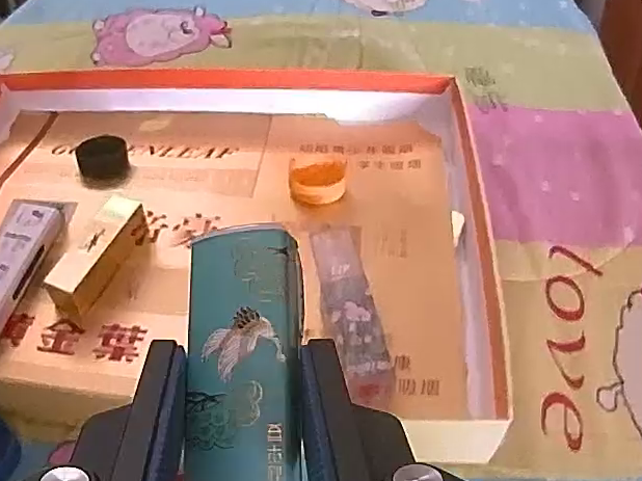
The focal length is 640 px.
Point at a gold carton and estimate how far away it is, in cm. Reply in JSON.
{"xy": [100, 257], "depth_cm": 28.8}
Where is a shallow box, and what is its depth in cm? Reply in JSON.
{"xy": [478, 211], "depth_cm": 28.3}
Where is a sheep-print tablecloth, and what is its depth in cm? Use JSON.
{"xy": [590, 155], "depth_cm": 35.2}
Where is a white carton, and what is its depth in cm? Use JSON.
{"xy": [8, 267], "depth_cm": 29.4}
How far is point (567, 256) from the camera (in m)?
0.292
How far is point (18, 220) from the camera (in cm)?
31.6
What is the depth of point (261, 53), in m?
0.465
